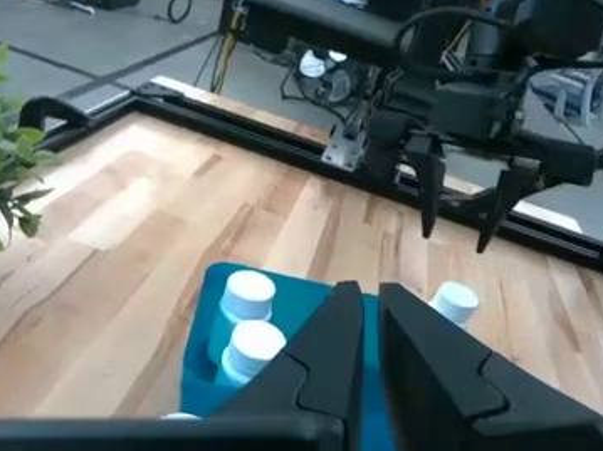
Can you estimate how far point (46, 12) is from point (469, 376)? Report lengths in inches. approximately 163.9 inches
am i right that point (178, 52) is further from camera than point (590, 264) yep
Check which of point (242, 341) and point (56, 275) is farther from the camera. point (56, 275)
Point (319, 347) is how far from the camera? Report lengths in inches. approximately 3.0 inches
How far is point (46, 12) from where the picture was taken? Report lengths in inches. approximately 141.3 inches
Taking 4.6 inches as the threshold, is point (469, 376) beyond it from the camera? nope
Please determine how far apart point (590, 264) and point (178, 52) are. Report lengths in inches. approximately 130.8 inches
